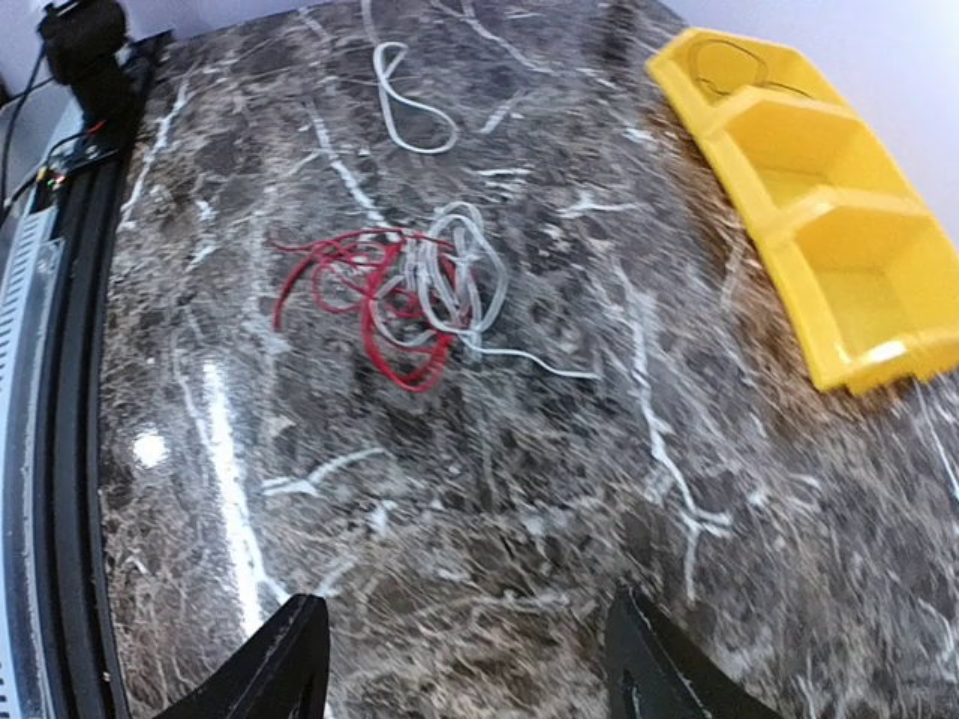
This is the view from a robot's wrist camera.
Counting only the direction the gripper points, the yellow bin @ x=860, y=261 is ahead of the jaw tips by 28 centimeters.
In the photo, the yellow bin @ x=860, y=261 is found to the right of the gripper.
